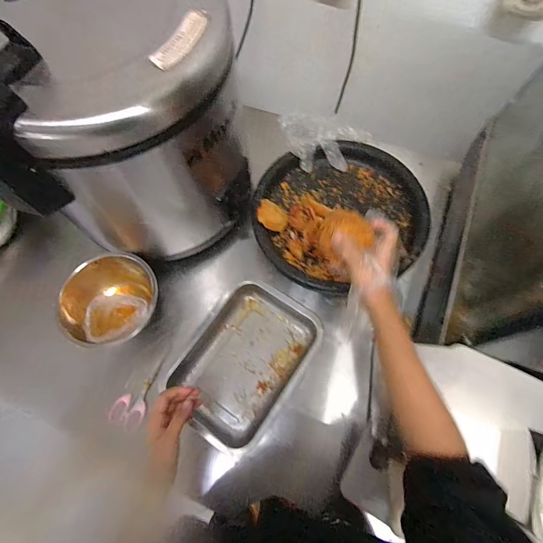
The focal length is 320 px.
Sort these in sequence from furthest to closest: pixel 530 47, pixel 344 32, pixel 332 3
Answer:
1. pixel 344 32
2. pixel 332 3
3. pixel 530 47

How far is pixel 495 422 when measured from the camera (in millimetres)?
507

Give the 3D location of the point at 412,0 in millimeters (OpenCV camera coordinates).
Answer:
(275, -531, 632)

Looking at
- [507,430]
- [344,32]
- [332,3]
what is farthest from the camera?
[344,32]

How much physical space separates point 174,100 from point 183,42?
0.226ft

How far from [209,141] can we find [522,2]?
0.609 m

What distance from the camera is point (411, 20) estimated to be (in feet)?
2.132

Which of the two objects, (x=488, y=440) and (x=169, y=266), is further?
(x=169, y=266)

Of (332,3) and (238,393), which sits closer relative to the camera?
(238,393)

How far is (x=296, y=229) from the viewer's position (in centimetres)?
63.1

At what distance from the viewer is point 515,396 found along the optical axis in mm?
492

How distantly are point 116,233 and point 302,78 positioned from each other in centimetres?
65.2

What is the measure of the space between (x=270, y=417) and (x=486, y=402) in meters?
0.351

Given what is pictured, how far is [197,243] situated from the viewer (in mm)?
629

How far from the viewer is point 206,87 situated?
389 mm

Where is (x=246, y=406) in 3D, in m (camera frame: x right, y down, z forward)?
(-0.043, 0.234, 0.556)

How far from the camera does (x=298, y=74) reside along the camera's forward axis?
2.863ft

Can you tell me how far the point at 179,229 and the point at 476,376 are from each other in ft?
1.900

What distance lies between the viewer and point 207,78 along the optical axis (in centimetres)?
38.4

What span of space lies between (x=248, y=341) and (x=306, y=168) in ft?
1.174

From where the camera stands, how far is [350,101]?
0.791 metres

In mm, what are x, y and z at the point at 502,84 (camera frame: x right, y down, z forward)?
(448, -363, 625)

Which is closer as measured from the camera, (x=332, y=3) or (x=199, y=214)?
(x=199, y=214)
